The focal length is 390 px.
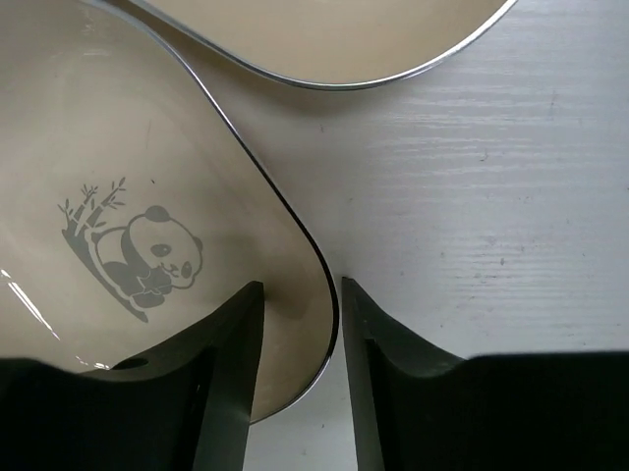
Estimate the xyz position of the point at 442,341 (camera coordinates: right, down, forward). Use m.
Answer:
(0.052, 0.043, 0.161)

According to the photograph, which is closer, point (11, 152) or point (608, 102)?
point (608, 102)

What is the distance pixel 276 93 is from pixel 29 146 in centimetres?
9.5

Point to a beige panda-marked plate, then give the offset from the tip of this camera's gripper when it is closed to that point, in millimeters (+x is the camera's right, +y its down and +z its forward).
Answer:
(118, 196), offset (-70, -35, -3)

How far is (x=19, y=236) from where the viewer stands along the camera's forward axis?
0.511ft

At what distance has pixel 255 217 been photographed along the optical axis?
144mm

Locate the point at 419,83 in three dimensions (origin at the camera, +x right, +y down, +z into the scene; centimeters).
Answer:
(3.3, -5.0, 12.5)

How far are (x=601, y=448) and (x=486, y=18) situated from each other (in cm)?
12.4

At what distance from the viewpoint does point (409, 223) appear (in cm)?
14.3

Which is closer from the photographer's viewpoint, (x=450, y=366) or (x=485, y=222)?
(x=450, y=366)

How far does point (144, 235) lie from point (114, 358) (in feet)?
0.205

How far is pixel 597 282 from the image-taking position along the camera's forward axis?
145 mm

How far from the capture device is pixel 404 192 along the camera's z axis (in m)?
0.139

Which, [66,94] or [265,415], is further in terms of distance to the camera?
[265,415]

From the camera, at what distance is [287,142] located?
0.135 metres

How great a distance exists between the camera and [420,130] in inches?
5.11

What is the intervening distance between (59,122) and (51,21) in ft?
0.107

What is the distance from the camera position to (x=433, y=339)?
16.0 cm
